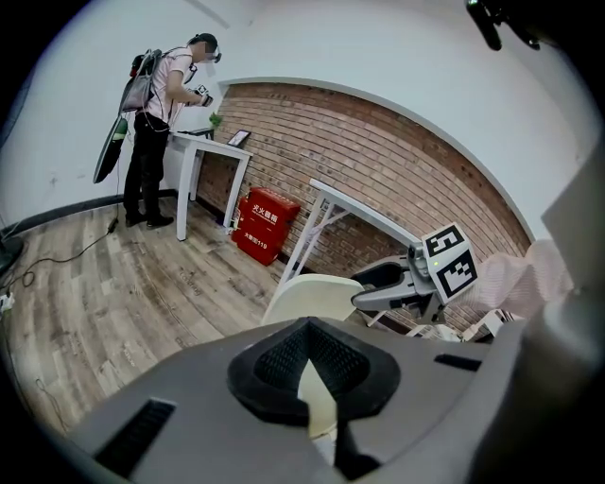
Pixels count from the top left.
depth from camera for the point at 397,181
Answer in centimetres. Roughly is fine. 80 centimetres
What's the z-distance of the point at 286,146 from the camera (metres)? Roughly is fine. 0.99 metres
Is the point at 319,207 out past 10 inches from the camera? yep
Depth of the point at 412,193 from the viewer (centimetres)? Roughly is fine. 78 centimetres
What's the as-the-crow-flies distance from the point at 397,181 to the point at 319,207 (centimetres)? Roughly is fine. 67 centimetres
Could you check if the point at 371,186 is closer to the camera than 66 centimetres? nope
